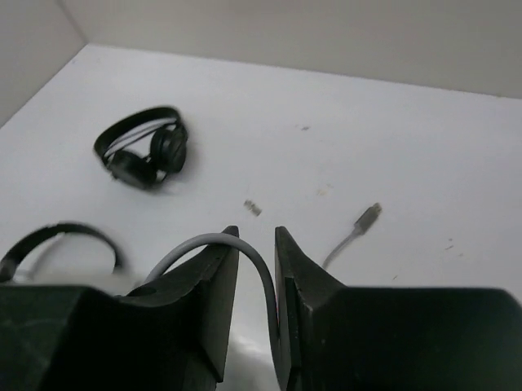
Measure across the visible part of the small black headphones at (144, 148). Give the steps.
Real span ≈ 12.9 cm
Opposite edges: (109, 169), (184, 126)
Span in pixels = √((184 − 109)² + (169 − 126)²) = 86 px
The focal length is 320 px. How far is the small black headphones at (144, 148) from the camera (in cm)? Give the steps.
Depth = focal length × real span ÷ span in pixels = 320 × 12.9 ÷ 86 = 48.0 cm
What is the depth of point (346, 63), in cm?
56.7
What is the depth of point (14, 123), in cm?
62.2
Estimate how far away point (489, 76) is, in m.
0.50
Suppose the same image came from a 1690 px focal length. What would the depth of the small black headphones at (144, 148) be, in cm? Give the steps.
Depth = focal length × real span ÷ span in pixels = 1690 × 12.9 ÷ 86 = 253.5 cm
